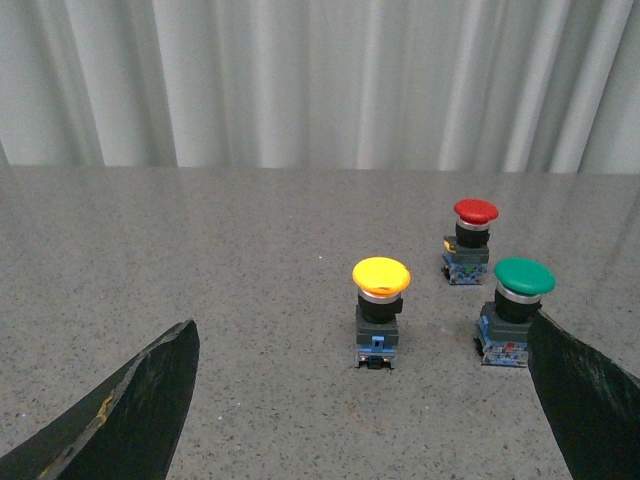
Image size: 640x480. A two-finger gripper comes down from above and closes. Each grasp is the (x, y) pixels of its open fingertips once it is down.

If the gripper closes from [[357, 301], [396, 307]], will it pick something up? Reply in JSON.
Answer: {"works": false, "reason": "too_narrow"}

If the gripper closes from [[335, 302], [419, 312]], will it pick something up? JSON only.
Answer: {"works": true}

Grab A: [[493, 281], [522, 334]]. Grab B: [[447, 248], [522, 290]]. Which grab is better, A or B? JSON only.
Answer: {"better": "A", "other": "finger_hits_object"}

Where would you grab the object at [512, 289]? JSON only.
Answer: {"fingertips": [[471, 292], [561, 320]]}

